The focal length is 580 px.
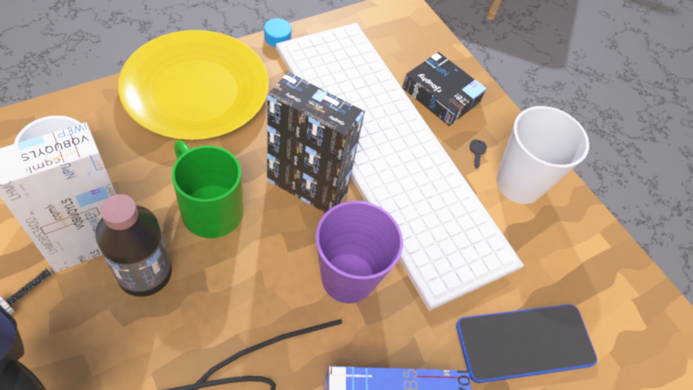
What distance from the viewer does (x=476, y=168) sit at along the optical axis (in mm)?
765

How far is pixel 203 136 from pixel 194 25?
122.0cm

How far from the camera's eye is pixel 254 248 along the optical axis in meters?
0.667

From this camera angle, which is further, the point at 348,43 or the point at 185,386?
the point at 348,43

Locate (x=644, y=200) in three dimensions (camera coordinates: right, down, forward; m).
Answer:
(0.847, 0.016, 1.651)

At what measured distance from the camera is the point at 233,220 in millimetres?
659

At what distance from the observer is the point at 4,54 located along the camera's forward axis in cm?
166.1

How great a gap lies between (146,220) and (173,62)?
1.069 ft

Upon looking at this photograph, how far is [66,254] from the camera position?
1.987ft

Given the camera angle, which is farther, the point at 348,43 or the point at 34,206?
the point at 348,43

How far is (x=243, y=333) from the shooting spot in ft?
2.010

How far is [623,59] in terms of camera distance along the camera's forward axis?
6.442ft

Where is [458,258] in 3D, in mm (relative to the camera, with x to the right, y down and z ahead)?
(129, 74, 671)

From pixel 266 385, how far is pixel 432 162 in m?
0.342

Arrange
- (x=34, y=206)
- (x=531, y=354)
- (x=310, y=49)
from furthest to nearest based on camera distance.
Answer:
(x=310, y=49), (x=531, y=354), (x=34, y=206)

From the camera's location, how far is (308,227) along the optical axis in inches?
27.16

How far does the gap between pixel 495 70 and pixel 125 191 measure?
4.730 feet
